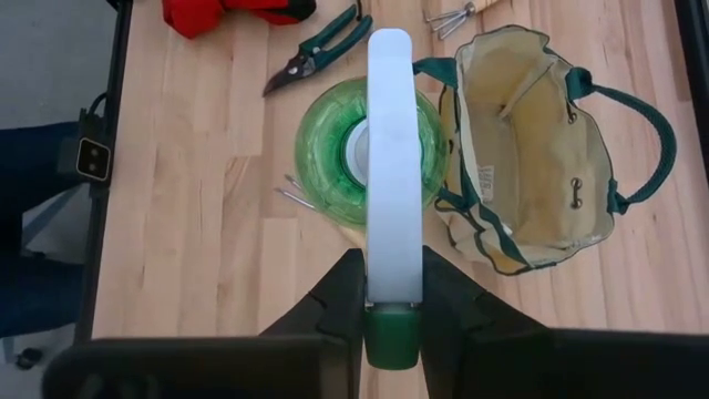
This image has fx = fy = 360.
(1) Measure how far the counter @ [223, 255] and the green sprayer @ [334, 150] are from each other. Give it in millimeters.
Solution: 312
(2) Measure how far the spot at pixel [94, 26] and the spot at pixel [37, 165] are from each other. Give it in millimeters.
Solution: 1242
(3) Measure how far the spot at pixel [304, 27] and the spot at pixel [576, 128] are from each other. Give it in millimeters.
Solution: 353
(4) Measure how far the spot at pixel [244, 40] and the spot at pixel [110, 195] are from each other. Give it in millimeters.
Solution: 266
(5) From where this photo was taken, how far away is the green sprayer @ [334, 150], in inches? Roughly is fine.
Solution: 7
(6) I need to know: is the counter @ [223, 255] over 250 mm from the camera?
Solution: yes
